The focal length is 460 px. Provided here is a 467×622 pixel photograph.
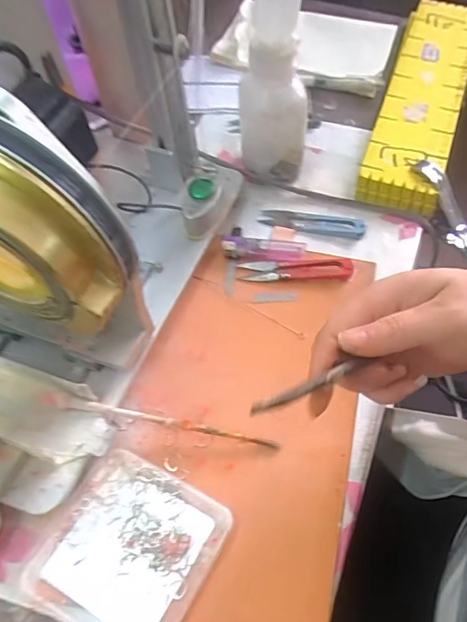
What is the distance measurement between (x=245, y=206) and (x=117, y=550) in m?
0.33

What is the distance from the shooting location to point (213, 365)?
1.230 ft

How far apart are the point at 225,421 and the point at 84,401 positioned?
3.99 inches

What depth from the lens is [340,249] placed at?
1.436ft

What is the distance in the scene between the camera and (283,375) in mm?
367

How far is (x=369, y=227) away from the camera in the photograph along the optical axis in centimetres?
44.3

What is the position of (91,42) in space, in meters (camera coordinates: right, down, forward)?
(-0.118, -0.224, 0.439)

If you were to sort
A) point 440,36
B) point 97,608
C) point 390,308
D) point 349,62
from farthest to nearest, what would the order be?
point 349,62, point 440,36, point 97,608, point 390,308

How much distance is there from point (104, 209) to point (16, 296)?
0.08 m

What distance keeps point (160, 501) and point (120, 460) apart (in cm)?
4.3

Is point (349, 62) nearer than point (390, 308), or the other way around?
point (390, 308)

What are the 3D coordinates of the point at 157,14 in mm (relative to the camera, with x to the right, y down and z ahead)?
(-50, -201, 354)

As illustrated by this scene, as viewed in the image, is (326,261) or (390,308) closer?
(390,308)

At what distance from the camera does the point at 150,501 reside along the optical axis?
0.31m

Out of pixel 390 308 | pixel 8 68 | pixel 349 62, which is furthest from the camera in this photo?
pixel 349 62

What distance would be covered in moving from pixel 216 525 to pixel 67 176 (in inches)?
9.00

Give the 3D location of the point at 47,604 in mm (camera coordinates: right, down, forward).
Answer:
(-118, 188, 284)

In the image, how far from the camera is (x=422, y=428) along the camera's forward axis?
13.63 inches

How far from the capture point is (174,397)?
0.36 m

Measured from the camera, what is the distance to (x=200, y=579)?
28.2 centimetres

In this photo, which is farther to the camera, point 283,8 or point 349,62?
point 349,62

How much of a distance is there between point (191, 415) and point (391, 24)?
57.7 centimetres

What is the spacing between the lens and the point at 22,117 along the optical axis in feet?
0.75
